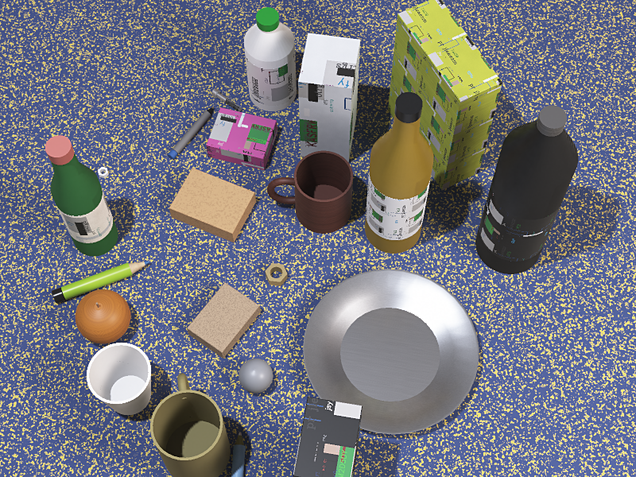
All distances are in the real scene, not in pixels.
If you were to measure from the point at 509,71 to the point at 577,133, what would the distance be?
0.14 meters

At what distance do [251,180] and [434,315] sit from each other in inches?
12.55

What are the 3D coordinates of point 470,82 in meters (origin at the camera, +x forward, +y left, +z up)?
(1.288, -0.184, 0.189)

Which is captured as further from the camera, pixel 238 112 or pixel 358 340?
pixel 238 112

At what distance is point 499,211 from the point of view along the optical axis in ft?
4.24

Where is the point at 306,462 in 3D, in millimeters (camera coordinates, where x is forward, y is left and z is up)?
(1131, 12, -237)

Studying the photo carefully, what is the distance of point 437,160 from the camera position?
1.44m

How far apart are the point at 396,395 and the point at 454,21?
0.47m

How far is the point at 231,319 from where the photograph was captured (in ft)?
4.46

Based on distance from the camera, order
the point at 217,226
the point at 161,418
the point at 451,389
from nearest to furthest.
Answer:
the point at 161,418 → the point at 451,389 → the point at 217,226

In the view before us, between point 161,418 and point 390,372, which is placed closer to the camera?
point 161,418

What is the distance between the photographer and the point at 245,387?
4.321ft

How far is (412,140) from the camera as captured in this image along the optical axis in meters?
1.22

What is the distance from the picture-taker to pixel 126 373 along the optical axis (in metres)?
1.34

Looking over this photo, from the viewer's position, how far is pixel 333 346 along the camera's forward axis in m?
1.36

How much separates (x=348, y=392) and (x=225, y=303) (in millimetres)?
195

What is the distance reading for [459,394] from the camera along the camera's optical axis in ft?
4.32
